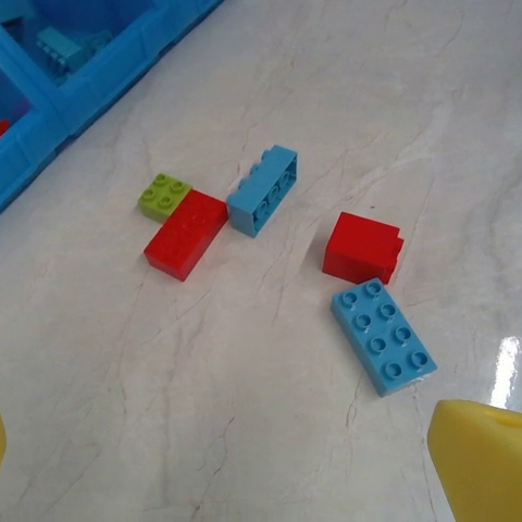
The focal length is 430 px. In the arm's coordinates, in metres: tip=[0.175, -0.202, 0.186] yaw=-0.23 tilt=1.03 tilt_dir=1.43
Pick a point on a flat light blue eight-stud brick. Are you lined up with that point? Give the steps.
Flat light blue eight-stud brick: pixel (382, 336)
Where the gripper would land, going straight down: (260, 489)
Error right in the image ≈ 0.076 m
Error up in the image ≈ 0.075 m
Image right, in the arm's axes = (cos(yaw), sin(yaw)) = (cos(-0.23), sin(-0.23)) = (0.974, -0.228)
Image up, in the arm's axes = (-sin(yaw), cos(yaw)) = (0.228, 0.974)
Move = error right × image right + error up × image up = 0.076 × (0.974, -0.228) + 0.075 × (0.228, 0.974) = (0.091, 0.056) m
New position = tip + move = (0.175, -0.202) + (0.091, 0.056) = (0.266, -0.146) m
Distance to move = √(0.091² + 0.056²) = 0.107 m
Lined up (within 0.02 m)? 0.107 ≥ 0.02, so no
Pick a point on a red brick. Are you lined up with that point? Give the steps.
Red brick: pixel (185, 234)
Where the gripper would land, going straight down: (260, 489)
Error right in the image ≈ -0.042 m
Error up in the image ≈ 0.160 m
Image right, in the arm's axes = (cos(yaw), sin(yaw)) = (cos(-0.23), sin(-0.23)) = (0.974, -0.228)
Image up, in the arm's axes = (-sin(yaw), cos(yaw)) = (0.228, 0.974)
Move = error right × image right + error up × image up = -0.042 × (0.974, -0.228) + 0.160 × (0.228, 0.974) = (-0.004, 0.165) m
New position = tip + move = (0.175, -0.202) + (-0.004, 0.165) = (0.171, -0.037) m
Distance to move = √((-0.004)² + 0.165²) = 0.165 m
Lined up (within 0.02 m)? 0.165 ≥ 0.02, so no
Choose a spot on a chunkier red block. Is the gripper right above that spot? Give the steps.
Chunkier red block: pixel (362, 247)
Where the gripper would land, going straight down: (260, 489)
Error right in the image ≈ 0.073 m
Error up in the image ≈ 0.129 m
Image right, in the arm's axes = (cos(yaw), sin(yaw)) = (cos(-0.23), sin(-0.23)) = (0.974, -0.228)
Image up, in the arm's axes = (-sin(yaw), cos(yaw)) = (0.228, 0.974)
Move = error right × image right + error up × image up = 0.073 × (0.974, -0.228) + 0.129 × (0.228, 0.974) = (0.101, 0.109) m
New position = tip + move = (0.175, -0.202) + (0.101, 0.109) = (0.276, -0.093) m
Distance to move = √(0.101² + 0.109²) = 0.149 m
Lined up (within 0.02 m)? 0.149 ≥ 0.02, so no
